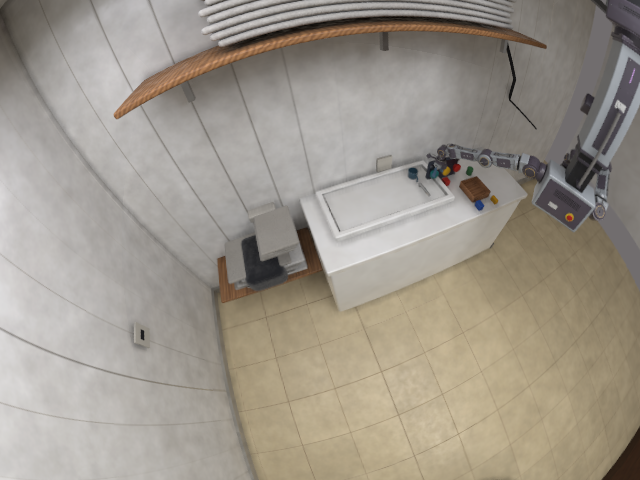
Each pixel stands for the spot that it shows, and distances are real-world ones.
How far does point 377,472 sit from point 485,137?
2970 mm

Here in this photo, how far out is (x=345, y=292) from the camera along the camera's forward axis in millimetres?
1815

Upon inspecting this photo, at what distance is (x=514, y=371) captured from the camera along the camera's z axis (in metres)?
1.548

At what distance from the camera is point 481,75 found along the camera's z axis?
4.218 feet

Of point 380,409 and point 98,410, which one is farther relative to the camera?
point 380,409

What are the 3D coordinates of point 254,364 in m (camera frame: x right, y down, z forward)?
(-0.575, 1.093, 1.982)

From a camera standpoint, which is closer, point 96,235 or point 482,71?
point 96,235

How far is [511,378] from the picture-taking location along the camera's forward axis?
1.522 m

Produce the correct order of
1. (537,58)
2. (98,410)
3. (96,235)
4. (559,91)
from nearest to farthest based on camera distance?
(98,410)
(96,235)
(537,58)
(559,91)

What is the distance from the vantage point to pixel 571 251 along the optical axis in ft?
6.554

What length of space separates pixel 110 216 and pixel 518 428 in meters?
3.446

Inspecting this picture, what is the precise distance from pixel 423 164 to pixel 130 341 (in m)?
2.265

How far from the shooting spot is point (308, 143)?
1455 millimetres

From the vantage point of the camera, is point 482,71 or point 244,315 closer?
point 482,71

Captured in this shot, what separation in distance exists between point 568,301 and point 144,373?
3701 millimetres

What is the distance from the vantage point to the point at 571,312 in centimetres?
164.7

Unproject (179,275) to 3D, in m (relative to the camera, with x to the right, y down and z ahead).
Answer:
(-1.147, 0.290, 1.830)

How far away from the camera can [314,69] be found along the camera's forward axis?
1087mm

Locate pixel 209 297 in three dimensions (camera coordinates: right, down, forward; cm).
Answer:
(-108.0, 56.2, 226.4)

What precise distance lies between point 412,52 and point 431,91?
333mm

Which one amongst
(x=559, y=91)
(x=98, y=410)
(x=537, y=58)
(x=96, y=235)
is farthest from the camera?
(x=559, y=91)

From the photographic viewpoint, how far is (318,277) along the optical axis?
2.379m

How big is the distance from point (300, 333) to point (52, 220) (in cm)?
198.0
